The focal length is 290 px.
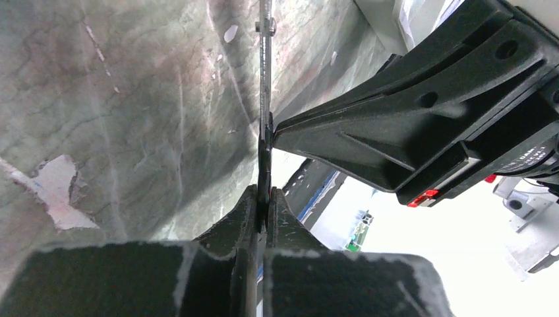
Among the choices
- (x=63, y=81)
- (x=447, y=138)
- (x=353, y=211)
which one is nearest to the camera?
(x=63, y=81)

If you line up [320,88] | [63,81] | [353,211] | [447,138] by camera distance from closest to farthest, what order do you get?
[63,81] < [447,138] < [320,88] < [353,211]

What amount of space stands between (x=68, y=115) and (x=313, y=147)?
0.382ft

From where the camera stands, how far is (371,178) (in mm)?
172

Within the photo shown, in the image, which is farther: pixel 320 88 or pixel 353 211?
pixel 353 211

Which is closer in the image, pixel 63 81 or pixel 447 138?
pixel 63 81

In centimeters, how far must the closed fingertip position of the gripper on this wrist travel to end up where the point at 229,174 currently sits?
2.5

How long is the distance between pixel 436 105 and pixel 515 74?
1.13 inches

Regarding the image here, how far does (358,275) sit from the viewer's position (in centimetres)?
3.1

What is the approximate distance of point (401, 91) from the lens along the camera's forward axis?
0.139 metres

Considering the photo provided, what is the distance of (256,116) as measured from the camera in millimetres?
155

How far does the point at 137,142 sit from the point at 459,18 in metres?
0.152

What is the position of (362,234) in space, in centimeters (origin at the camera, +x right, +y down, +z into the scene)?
(24.1, 21.3, 81.3)

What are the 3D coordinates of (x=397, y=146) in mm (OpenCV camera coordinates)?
(67, -8, 161)

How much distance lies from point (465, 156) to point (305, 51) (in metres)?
0.102

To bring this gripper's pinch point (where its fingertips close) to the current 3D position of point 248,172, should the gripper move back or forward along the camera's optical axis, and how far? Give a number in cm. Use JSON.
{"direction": "forward", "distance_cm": 2.4}

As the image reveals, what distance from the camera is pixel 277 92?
6.39 inches

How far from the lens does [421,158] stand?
0.154m

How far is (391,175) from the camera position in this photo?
17.2 centimetres

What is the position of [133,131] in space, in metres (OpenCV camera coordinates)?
(-0.050, -0.010, 0.098)

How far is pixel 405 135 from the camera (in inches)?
6.06

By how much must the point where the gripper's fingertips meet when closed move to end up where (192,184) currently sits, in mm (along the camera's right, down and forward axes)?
(-35, -6, -14)

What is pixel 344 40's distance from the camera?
8.03 inches

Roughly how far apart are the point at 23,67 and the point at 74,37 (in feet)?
0.045

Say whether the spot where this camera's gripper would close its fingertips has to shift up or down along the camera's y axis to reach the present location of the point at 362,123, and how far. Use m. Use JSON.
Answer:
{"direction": "up", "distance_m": 0.036}

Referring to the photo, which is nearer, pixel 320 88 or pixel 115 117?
pixel 115 117

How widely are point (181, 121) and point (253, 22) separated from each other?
0.053 m
